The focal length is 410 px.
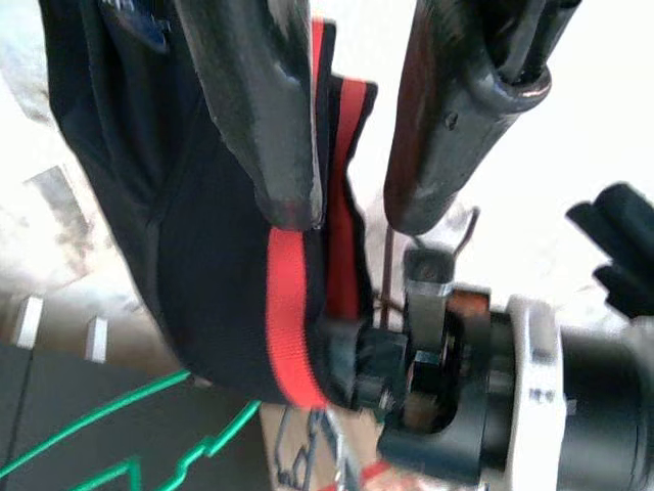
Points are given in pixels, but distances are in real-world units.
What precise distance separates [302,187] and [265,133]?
1.9cm

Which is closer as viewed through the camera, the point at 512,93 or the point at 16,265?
the point at 512,93

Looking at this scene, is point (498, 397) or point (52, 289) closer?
point (498, 397)

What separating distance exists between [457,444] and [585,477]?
0.033 meters

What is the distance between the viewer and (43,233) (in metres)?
0.914

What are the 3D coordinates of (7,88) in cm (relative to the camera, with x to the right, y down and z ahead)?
(-58.7, -29.2, 73.1)

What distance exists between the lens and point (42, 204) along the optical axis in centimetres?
87.3

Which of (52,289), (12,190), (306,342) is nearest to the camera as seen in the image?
(306,342)

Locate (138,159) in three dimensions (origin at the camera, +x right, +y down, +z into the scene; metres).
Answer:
(-0.090, -0.043, 0.190)

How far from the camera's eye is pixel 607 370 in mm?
113

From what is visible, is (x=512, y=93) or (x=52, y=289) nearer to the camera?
(x=512, y=93)

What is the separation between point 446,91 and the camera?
0.060 metres

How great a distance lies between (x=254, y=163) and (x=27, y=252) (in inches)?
43.27

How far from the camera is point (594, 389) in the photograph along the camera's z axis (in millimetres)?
110

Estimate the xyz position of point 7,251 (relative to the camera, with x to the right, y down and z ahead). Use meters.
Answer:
(-0.736, 0.003, 0.915)

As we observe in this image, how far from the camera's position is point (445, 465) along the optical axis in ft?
0.396

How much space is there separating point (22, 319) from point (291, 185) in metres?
1.184

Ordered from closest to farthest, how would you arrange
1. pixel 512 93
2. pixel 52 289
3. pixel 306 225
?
1. pixel 512 93
2. pixel 306 225
3. pixel 52 289

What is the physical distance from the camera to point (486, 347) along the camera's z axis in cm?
12.1

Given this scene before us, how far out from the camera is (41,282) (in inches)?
38.99

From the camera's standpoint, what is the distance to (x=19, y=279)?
967 millimetres

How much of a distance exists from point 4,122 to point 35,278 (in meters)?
0.391

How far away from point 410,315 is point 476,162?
66 mm
